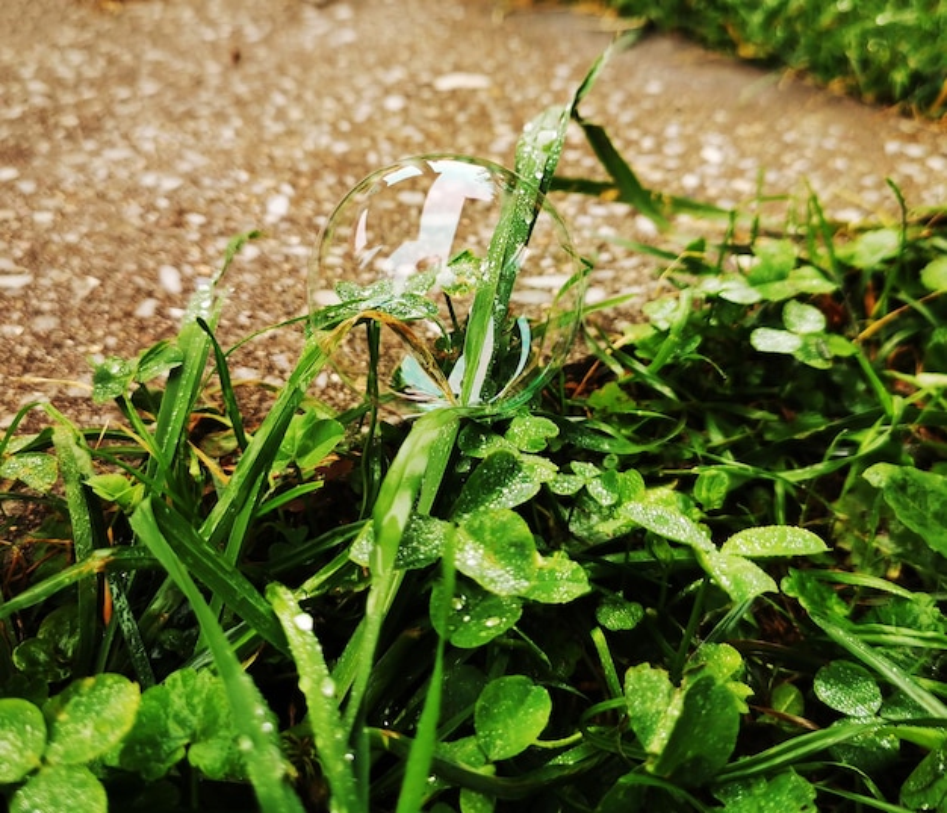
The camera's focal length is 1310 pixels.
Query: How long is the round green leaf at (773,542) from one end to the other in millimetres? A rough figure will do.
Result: 17 mm.
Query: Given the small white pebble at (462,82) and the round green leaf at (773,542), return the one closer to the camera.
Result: The round green leaf.
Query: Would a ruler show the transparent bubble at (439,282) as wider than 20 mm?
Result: Yes.
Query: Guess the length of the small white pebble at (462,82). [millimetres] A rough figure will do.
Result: 16 mm.
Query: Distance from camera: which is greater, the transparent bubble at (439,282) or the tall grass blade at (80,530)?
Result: The transparent bubble.
